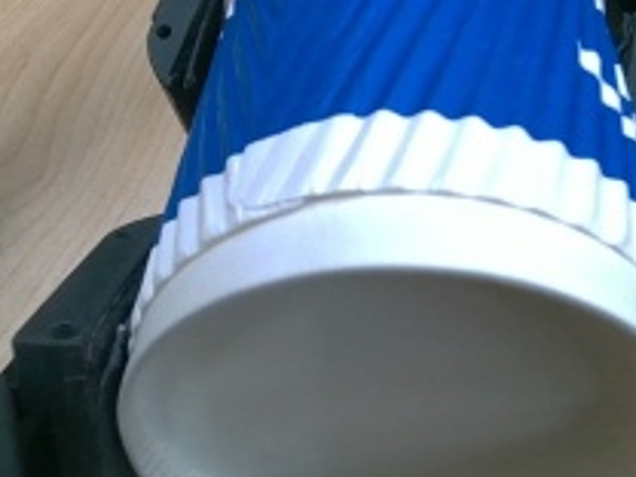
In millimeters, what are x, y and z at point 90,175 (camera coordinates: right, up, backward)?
(-89, 25, -262)

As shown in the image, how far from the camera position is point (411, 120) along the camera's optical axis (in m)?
0.060

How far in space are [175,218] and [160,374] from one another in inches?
0.61

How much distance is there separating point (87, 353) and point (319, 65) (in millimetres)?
37

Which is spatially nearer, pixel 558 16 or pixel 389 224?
pixel 389 224

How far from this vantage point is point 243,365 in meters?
0.065

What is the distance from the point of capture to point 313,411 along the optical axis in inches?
2.70

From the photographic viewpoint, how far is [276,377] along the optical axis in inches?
2.59

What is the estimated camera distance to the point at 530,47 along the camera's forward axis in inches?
2.75

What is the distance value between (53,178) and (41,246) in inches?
1.30

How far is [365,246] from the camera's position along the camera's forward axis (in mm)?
53

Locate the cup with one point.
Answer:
(417, 53)

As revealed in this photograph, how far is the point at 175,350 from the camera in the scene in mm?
63

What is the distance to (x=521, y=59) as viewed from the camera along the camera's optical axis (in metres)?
0.068

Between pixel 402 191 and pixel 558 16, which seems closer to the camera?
pixel 402 191

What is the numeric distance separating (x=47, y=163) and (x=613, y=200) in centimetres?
24.2

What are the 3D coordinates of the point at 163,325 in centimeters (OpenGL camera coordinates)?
(-1.4, -0.8, -6.1)
